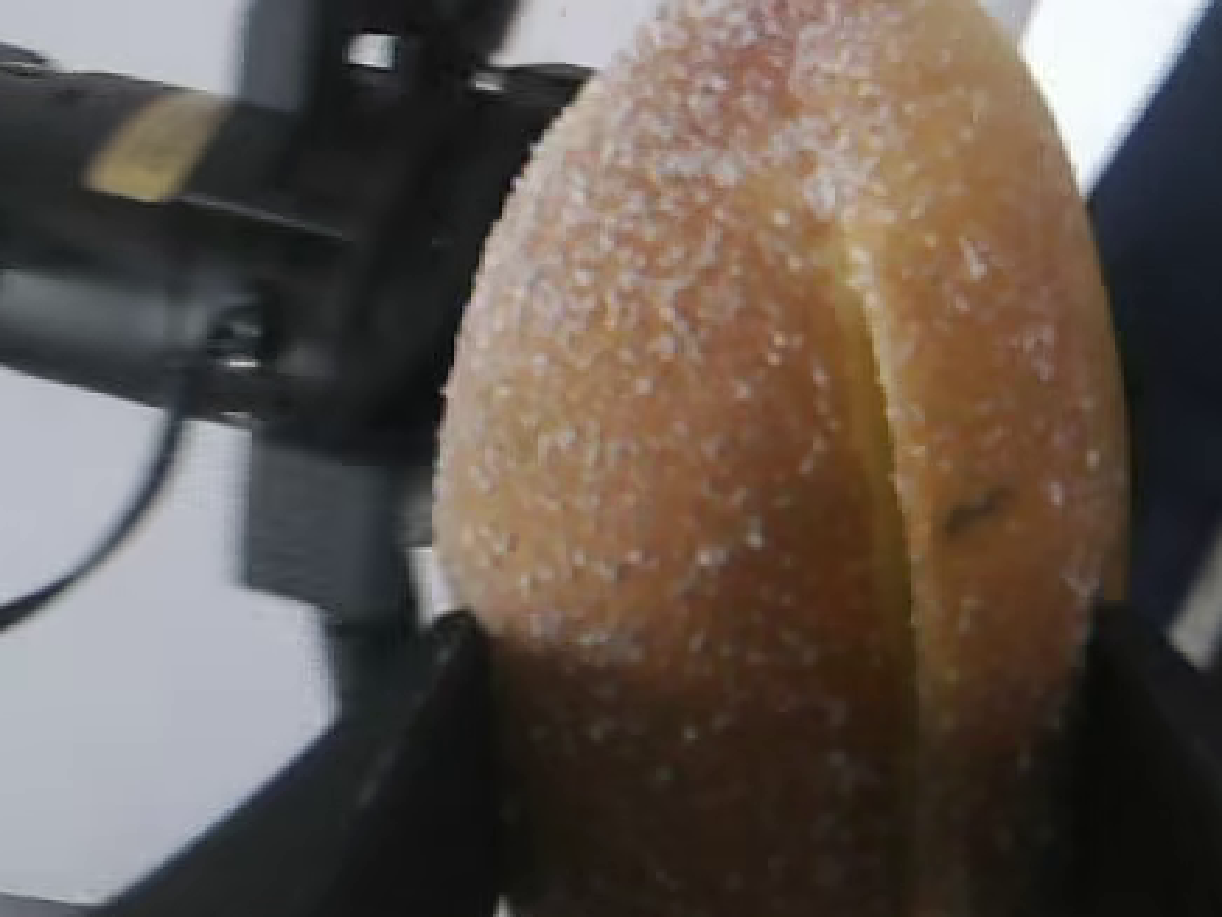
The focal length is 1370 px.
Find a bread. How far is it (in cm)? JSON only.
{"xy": [780, 486], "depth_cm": 9.7}
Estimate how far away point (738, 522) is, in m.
0.098
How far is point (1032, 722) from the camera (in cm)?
10.4
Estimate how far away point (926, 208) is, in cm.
9.9
